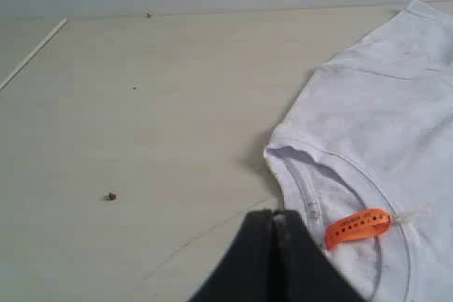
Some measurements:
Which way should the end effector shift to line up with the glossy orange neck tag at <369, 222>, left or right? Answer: right
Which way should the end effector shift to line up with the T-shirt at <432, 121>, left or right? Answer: right
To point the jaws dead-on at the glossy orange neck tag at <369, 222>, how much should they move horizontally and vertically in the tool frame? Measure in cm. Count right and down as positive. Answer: (7.0, 10.9)
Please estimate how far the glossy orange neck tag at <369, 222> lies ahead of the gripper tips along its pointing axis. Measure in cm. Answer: 17.9
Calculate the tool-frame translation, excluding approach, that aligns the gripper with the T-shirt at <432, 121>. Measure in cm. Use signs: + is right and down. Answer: (15.3, 8.0)
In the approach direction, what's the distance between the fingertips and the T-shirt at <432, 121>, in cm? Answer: 30.6
